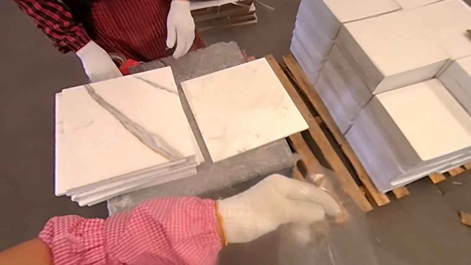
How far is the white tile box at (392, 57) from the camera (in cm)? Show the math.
Edges: (335, 40), (448, 58)
Physical span ≈ 48.3 cm
Span in pixels = √((448 − 335)² + (58 − 40)²) = 114 px
Focal length ≈ 280 px
Distance = focal length × physical span ÷ span in pixels = 280 × 48.3 ÷ 114 = 118.6 cm
